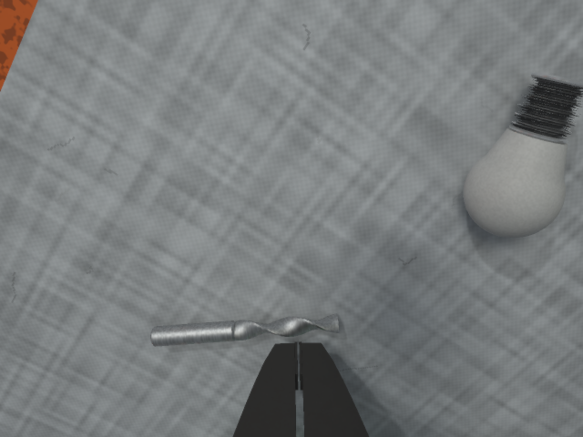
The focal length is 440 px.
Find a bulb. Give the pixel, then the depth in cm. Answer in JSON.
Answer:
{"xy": [526, 164], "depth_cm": 12.4}

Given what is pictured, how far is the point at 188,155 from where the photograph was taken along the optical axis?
14.9cm

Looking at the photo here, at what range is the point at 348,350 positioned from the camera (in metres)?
0.18

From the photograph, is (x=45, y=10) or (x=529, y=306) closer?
(x=45, y=10)

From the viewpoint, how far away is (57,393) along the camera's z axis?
0.633ft

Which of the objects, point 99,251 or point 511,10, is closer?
point 511,10

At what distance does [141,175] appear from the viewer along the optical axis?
0.499 ft

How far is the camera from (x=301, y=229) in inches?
6.28

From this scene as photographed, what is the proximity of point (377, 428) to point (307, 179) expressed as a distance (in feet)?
0.40

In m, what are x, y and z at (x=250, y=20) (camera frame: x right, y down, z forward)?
(-0.013, -0.060, 0.132)

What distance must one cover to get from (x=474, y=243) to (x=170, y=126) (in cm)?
11.6

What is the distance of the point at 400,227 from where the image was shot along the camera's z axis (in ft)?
0.52

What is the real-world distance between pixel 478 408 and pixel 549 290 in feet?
0.21

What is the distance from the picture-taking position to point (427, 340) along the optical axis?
179 mm

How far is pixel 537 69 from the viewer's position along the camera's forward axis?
0.448ft

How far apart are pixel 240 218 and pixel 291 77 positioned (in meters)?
0.05

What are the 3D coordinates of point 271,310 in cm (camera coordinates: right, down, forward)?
(-0.8, 3.7, 17.4)

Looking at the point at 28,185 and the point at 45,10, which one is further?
the point at 28,185
